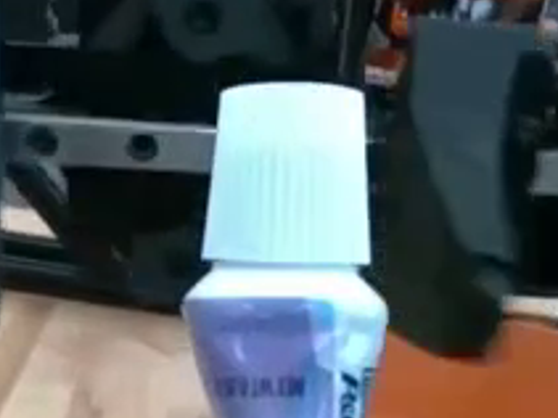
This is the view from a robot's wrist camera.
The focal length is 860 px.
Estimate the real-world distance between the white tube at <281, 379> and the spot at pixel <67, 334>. 51.1 cm
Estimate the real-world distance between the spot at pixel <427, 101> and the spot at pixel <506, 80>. 1.8 cm
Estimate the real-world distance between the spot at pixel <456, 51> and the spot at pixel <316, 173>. 8.8 cm
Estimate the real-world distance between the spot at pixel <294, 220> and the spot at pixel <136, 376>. 46.4 cm
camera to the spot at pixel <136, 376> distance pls 52.9 cm
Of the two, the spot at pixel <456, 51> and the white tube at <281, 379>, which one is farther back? The spot at pixel <456, 51>
